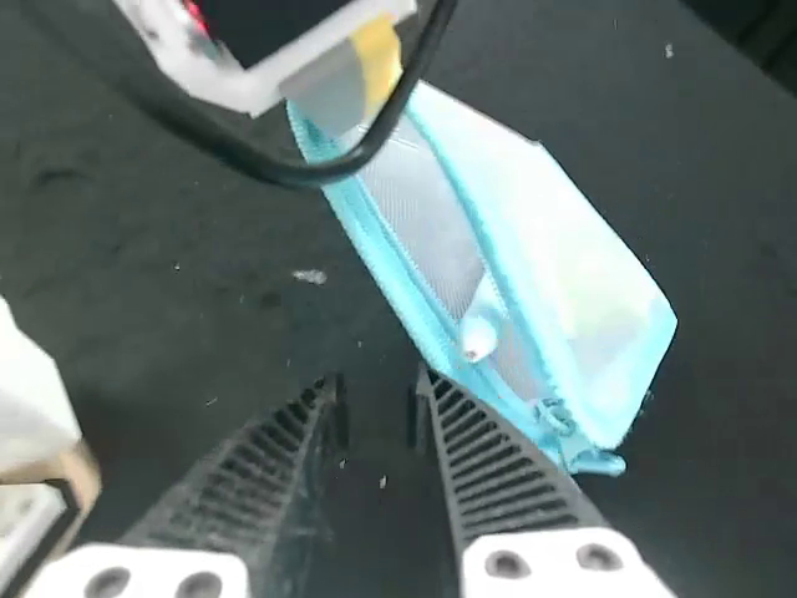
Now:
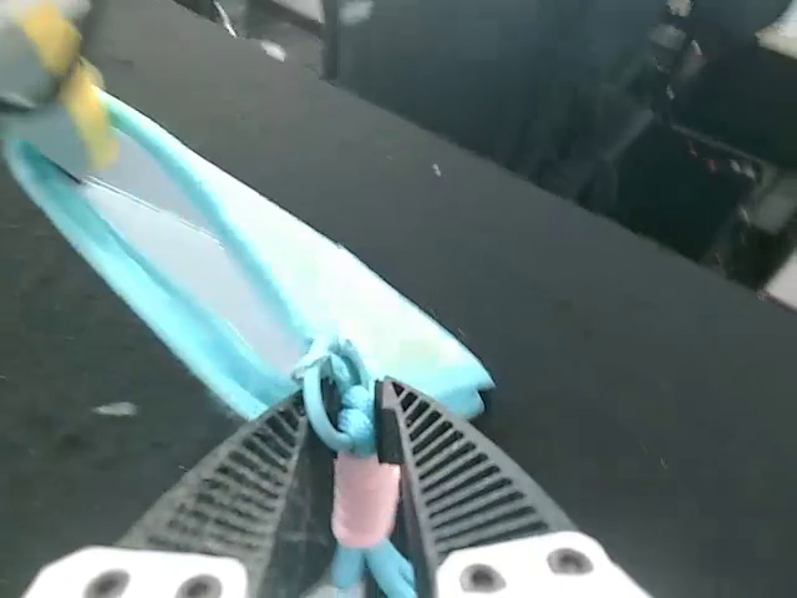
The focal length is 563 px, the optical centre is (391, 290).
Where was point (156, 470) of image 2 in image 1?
[338, 341]
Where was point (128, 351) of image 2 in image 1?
[322, 219]
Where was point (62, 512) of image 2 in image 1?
[260, 359]
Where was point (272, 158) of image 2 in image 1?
[484, 12]
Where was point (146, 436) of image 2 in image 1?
[332, 307]
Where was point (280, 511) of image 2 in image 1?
on the gripper
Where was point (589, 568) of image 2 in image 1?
on the gripper
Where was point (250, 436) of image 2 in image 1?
on the gripper
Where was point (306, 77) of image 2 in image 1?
out of view
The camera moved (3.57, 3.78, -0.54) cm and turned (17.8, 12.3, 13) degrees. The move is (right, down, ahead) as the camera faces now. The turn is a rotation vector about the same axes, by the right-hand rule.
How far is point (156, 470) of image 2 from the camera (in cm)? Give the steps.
In image 1: (338, 341)
Lens distortion: small
Corrected for the turn = (338, 341) rotated by (-17.8, -12.3, -13) degrees = (238, 562)
Shift in y = 562 - 470 = 92 px
Pixels from centre = 562 - 290 = 272 px
Depth = (focal length * move down - pixels from centre * move ahead) / shift = (563 * 3.78 - 272 * (-0.54)) / 92 = (2128.14 - (-146.88)) / 92 = 2275.02 / 92 = 24.7 cm
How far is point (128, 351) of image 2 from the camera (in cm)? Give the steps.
In image 1: (322, 219)
Lens distortion: small
Corrected for the turn = (322, 219) rotated by (-17.8, -12.3, -13) degrees = (197, 429)
Shift in y = 429 - 351 = 78 px
Pixels from centre = 429 - 290 = 139 px
Depth = (focal length * move down - pixels from centre * move ahead) / shift = (563 * 3.78 - 139 * (-0.54)) / 78 = (2128.14 - (-75.06)) / 78 = 2203.2 / 78 = 28.2 cm
